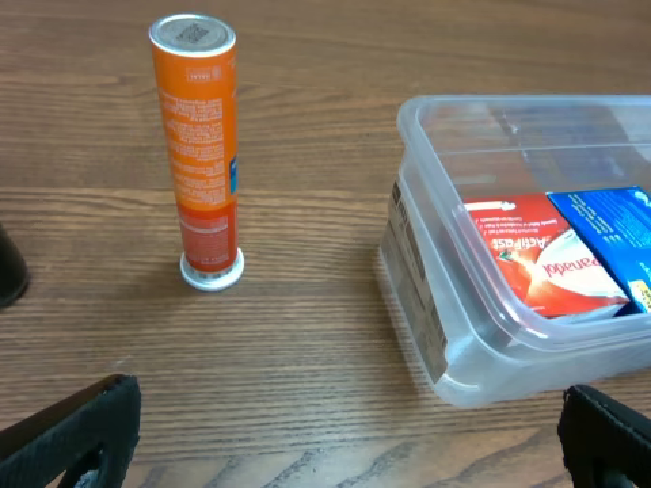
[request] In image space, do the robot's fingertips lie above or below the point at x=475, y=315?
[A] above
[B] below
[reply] B
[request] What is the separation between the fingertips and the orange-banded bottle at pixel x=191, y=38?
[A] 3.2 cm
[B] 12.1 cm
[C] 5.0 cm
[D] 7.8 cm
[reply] B
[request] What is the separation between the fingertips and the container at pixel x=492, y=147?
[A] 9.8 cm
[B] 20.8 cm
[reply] B
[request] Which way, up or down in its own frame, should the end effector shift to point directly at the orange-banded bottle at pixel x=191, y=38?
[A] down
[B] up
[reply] B
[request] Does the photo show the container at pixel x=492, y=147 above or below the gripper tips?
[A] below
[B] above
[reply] B
